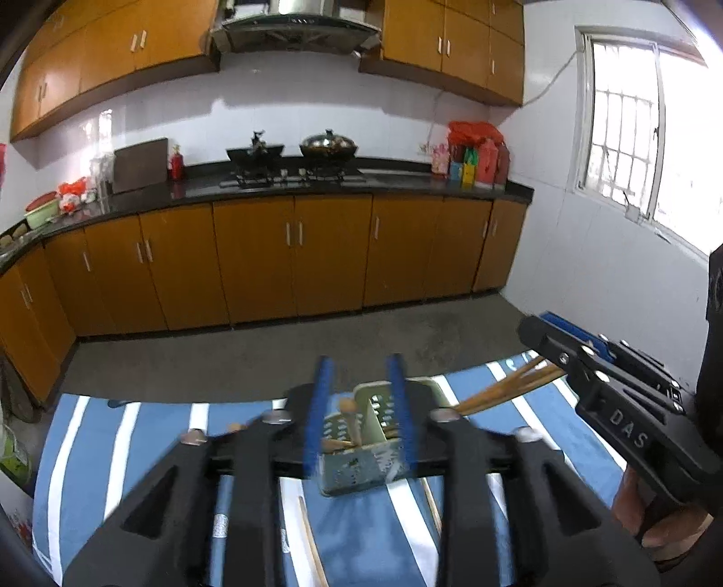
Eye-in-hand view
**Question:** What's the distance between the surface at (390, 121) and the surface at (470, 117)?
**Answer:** 0.708 m.

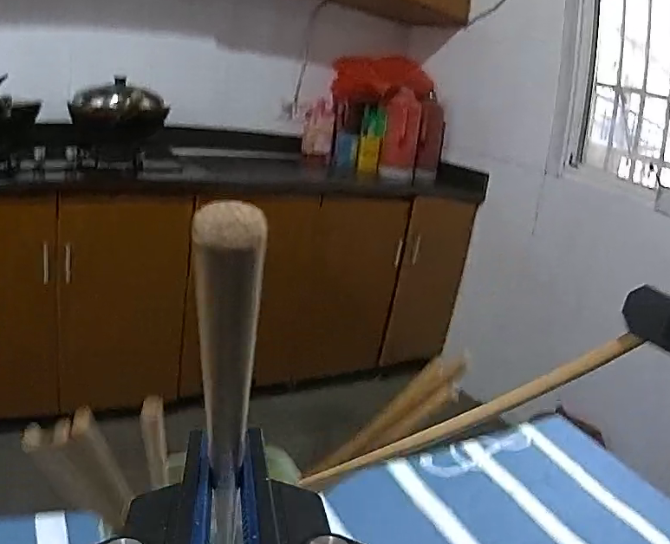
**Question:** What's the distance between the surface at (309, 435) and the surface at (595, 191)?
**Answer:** 1.275 m.

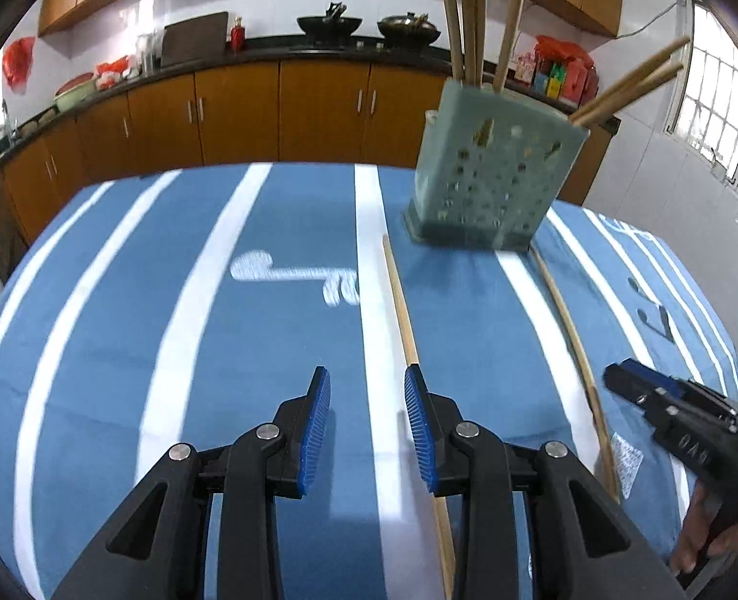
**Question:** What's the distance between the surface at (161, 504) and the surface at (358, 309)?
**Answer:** 0.164 m.

